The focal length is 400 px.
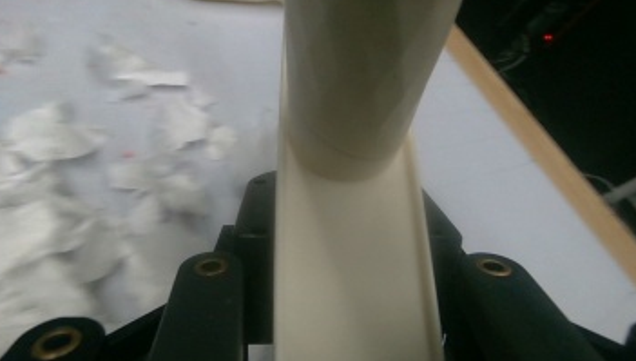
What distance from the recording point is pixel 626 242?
0.367 meters

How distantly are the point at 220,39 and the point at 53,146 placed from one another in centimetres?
13.5

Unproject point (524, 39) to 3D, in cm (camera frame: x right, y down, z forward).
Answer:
(83.6, -57.2, 165.2)

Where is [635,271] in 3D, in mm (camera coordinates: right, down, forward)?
(268, 77, 343)

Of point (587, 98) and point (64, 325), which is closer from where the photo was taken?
point (64, 325)

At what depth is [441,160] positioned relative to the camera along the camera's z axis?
0.946 feet

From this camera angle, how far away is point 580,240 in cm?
30.5

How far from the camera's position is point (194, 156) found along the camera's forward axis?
0.200m

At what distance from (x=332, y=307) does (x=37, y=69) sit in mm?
200

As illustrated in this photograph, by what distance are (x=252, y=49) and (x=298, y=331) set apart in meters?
0.234

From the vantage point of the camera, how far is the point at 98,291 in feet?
0.478

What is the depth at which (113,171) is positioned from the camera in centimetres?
17.5

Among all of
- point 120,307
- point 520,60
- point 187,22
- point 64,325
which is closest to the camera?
point 64,325

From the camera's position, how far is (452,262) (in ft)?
0.262

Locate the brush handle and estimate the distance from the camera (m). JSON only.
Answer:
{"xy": [350, 249], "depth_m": 0.078}

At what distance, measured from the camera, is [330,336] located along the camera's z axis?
2.68 inches

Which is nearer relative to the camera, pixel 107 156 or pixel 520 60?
pixel 107 156

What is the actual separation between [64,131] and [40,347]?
0.478ft
